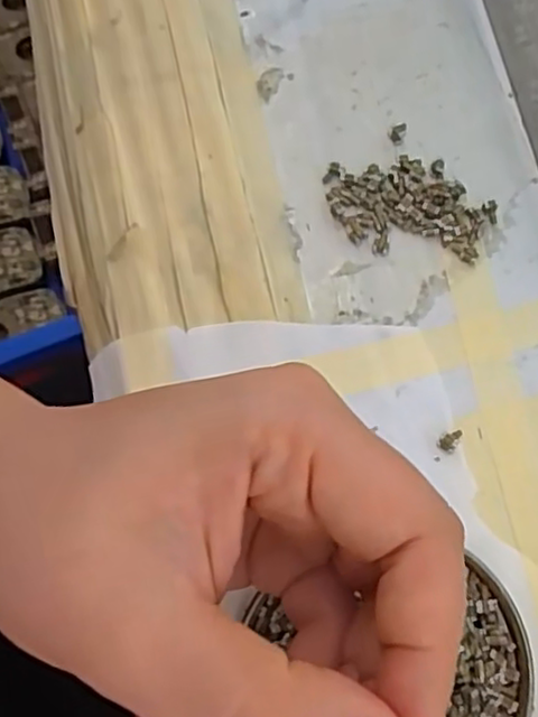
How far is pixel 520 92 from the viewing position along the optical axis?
0.245m

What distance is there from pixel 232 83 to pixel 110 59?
4.2 cm

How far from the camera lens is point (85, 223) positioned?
0.253 metres

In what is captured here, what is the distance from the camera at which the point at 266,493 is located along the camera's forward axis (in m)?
0.142

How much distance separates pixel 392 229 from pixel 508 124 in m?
0.061

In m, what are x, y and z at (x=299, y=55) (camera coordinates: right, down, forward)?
(0.014, -0.111, 0.273)

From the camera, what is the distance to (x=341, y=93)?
26.4 cm

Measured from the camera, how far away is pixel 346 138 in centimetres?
25.7

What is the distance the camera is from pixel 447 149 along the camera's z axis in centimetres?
25.0

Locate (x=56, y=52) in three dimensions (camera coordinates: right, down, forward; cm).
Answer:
(-7.2, -10.9, 28.2)

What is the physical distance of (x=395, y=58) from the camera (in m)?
0.265

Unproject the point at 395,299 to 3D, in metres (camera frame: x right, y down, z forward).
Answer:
(0.043, -0.019, 0.235)

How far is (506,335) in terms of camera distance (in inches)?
8.92

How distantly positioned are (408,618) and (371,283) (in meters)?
0.131

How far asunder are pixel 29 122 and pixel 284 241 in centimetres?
43.2

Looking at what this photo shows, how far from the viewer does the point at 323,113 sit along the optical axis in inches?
10.35

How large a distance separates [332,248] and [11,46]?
1.645ft
